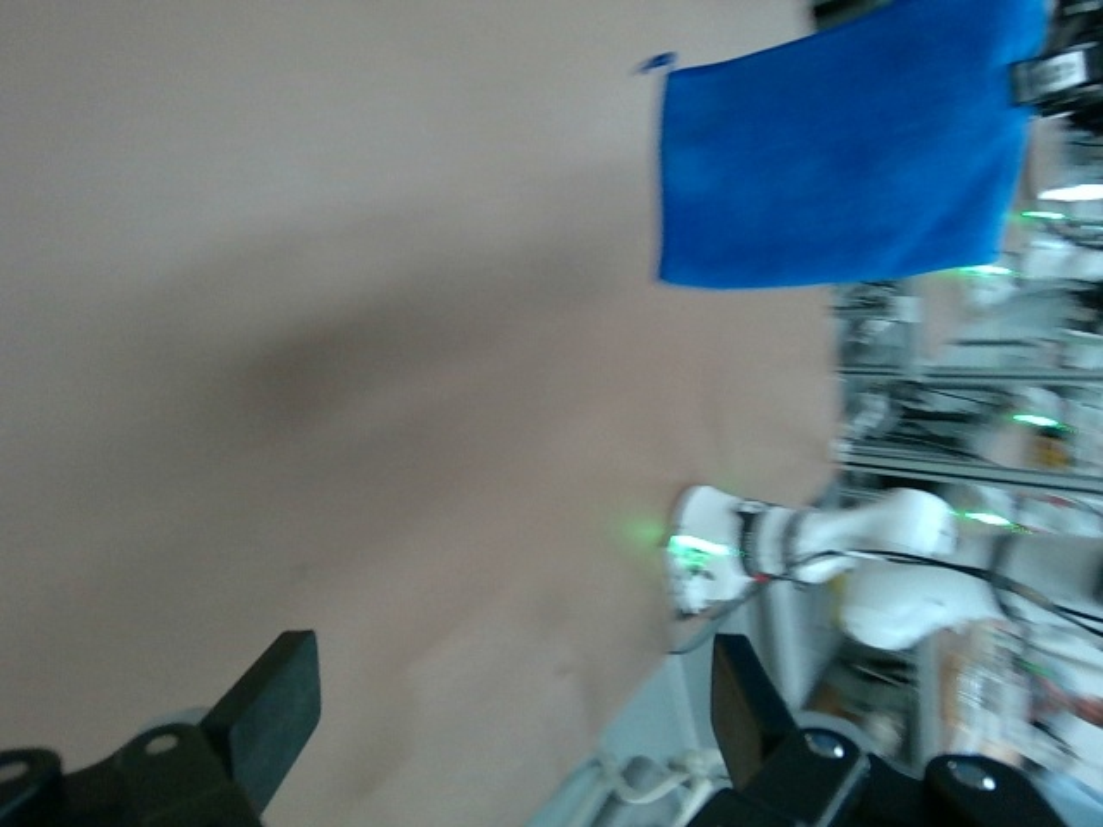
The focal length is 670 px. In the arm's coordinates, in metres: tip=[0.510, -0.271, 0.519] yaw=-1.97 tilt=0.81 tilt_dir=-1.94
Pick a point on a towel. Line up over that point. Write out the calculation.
Towel: at (848, 154)
Going straight down, the gripper lands at: (70, 476)
Offset right in the image ≈ 0.334 m
Offset up in the image ≈ 0.209 m
Image right, in the arm's axes = (cos(yaw), sin(yaw)) = (cos(-1.97), sin(-1.97)) = (-0.389, -0.921)
Image up, in the arm's axes = (-sin(yaw), cos(yaw)) = (0.921, -0.389)
Move = offset right · image right + offset up · image up = 0.334 · (-0.389, -0.921) + 0.209 · (0.921, -0.389) = (0.063, -0.389) m
New position = tip + move = (0.510, -0.271) + (0.063, -0.389) = (0.573, -0.660) m
Length of the move = √(0.063² + (-0.389)²) = 0.394 m
Already lined up (within 0.02 m)? 0.394 ≥ 0.02, so no
